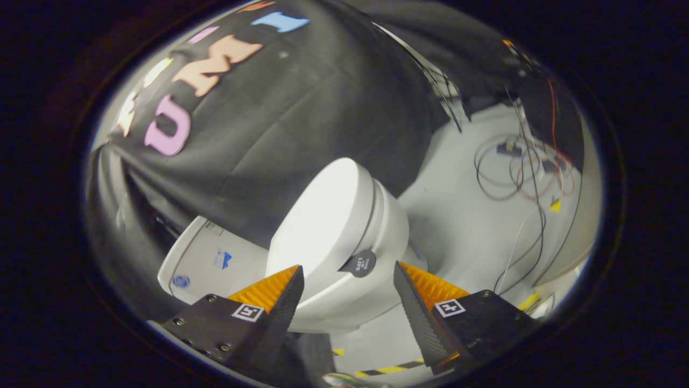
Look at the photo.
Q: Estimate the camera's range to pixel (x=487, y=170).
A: 535 millimeters
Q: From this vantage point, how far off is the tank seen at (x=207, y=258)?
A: 345 millimeters
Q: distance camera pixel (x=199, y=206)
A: 670 millimeters
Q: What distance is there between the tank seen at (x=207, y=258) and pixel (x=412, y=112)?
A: 1023 millimeters
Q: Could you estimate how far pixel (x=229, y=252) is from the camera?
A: 434 millimeters
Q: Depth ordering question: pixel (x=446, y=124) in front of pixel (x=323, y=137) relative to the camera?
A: No
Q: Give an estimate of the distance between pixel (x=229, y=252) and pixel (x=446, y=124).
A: 1309 millimeters
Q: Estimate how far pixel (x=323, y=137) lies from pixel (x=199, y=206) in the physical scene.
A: 747 millimeters
